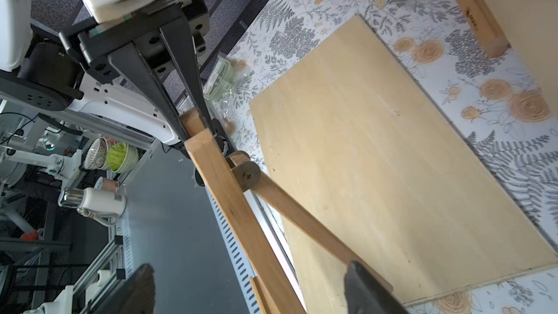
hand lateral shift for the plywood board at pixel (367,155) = Right 193mm
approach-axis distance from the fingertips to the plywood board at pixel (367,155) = 291mm
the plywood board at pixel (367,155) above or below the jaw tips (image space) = Above
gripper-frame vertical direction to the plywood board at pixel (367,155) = Down
